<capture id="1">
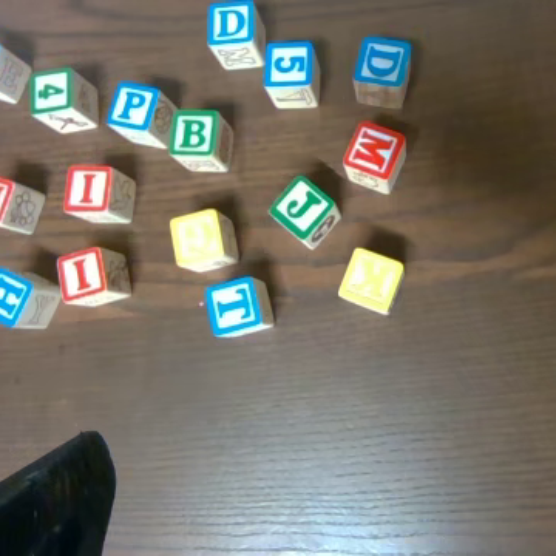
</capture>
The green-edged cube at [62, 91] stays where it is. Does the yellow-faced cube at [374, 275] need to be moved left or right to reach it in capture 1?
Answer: Left
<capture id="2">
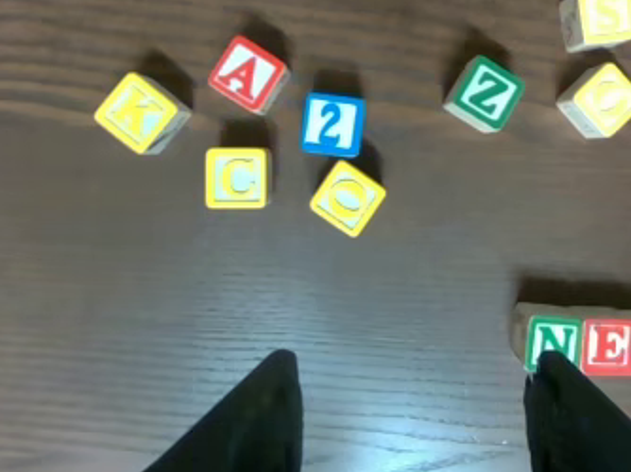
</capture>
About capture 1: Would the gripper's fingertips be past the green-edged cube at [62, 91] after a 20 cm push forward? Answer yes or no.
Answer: No
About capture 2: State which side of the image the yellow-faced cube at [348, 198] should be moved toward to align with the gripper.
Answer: Right
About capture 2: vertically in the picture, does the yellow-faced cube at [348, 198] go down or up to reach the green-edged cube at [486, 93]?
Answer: Up
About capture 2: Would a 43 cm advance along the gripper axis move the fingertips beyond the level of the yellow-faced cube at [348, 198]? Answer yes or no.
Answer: Yes
